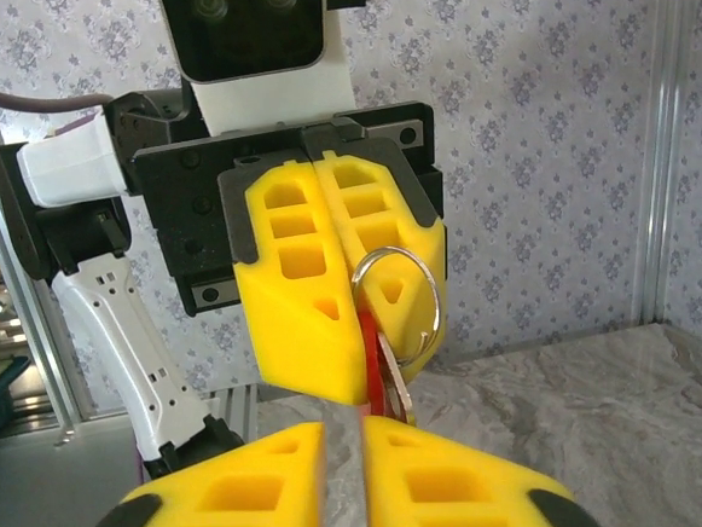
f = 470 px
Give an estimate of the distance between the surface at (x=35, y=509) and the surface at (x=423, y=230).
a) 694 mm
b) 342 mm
a
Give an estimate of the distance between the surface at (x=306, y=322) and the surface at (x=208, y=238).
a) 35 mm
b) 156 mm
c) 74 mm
c
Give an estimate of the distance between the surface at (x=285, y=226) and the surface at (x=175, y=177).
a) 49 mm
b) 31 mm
a
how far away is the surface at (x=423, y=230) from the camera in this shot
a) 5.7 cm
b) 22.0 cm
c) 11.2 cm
c
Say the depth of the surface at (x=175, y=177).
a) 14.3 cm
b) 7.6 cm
a
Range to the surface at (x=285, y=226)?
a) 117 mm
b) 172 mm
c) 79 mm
a
